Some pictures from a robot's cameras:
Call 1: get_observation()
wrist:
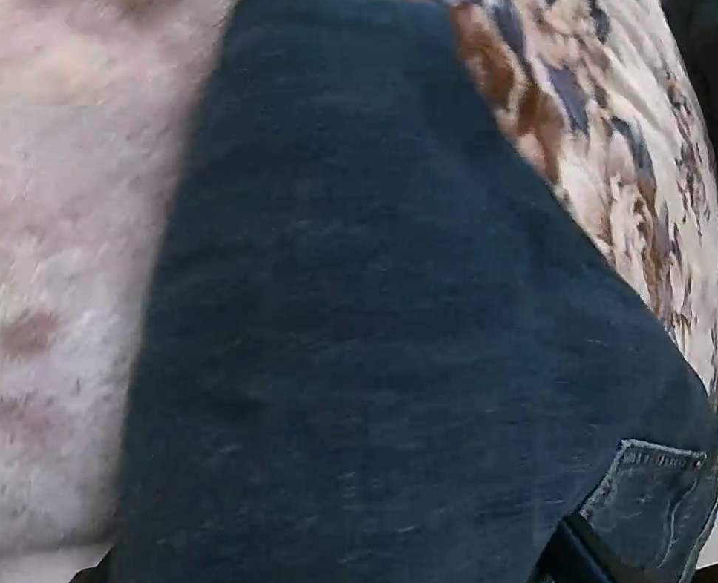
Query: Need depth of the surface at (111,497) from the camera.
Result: Around 0.074 metres.
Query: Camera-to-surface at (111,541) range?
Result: Around 0.073 metres.
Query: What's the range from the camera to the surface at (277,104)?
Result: Around 0.086 metres.
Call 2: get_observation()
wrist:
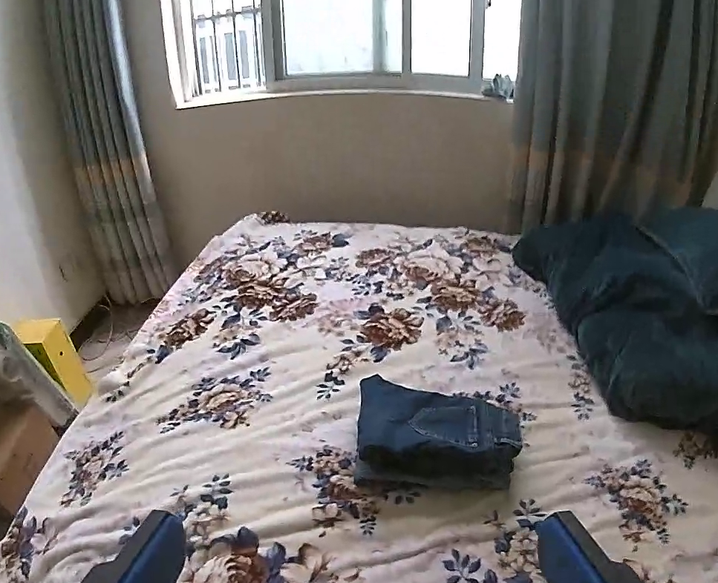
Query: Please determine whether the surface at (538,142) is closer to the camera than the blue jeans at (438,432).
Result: Nope.
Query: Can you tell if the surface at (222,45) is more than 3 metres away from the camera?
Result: Nope.
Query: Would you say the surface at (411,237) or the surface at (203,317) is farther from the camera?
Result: The surface at (411,237).
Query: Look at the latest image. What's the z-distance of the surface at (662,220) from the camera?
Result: Around 1.191 metres.
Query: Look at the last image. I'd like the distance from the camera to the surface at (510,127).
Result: Around 1.568 metres.
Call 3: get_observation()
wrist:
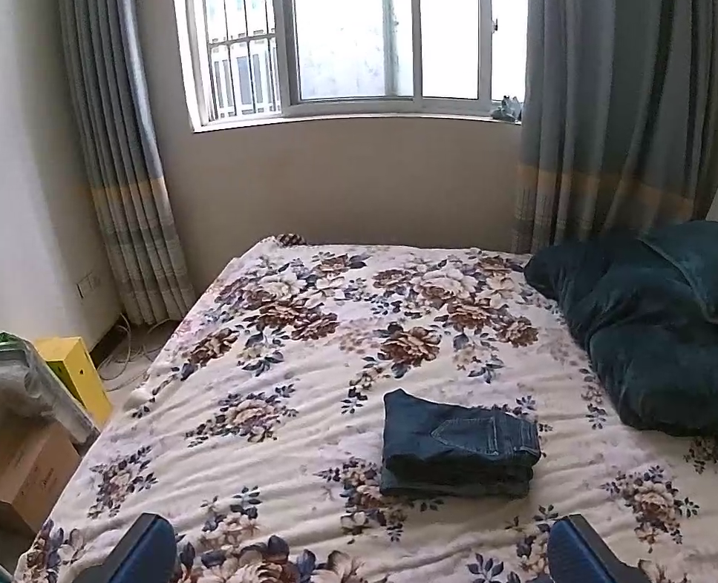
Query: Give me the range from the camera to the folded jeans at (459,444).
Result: Around 0.734 metres.
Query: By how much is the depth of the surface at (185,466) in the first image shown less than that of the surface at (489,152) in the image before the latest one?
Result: 1.564 metres.
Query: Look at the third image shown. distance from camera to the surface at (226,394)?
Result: Around 1.023 metres.
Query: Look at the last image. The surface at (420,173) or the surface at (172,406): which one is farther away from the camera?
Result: The surface at (420,173).
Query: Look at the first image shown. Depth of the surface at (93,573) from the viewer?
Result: Around 0.065 metres.
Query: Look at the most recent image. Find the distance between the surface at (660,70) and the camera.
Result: Around 1.287 metres.
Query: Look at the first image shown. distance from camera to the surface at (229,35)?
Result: Around 0.090 metres.
